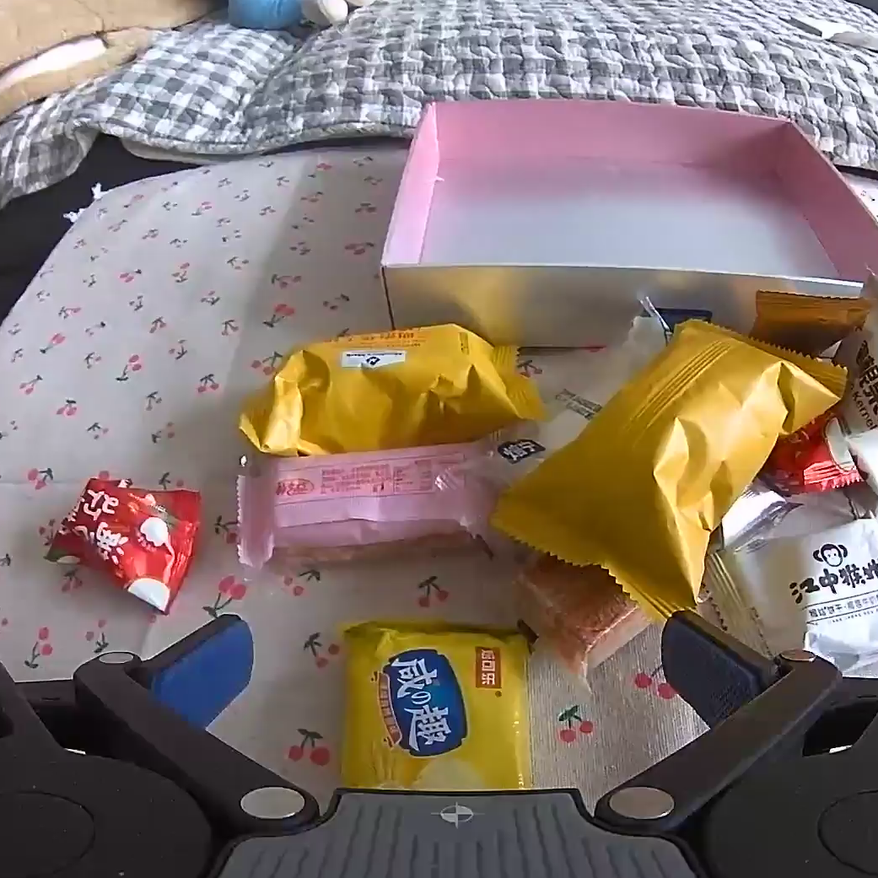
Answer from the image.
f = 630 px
Compared with the pink wafer pack, which side edge of the frame is the yellow cracker packet at (633, 498) farther from, left or right?
Left

From the camera's view, to catch the pink wafer pack before it topples sideways into the red packet at (131, 533), put the support on its right or left side?
Left

Poking the red packet at (131, 533) so it drifts away from the yellow cracker packet at (633, 498): right or left side, as the camera sees it?
Right

